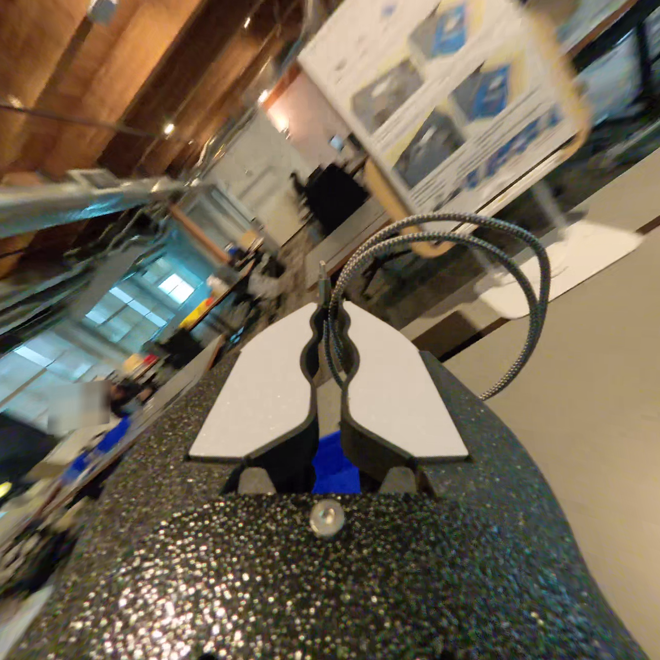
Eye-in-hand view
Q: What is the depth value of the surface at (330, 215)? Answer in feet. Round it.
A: 10
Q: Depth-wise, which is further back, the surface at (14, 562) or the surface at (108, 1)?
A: surface at (14, 562)
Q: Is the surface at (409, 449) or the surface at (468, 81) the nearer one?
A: surface at (409, 449)
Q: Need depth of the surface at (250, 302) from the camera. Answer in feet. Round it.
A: 16
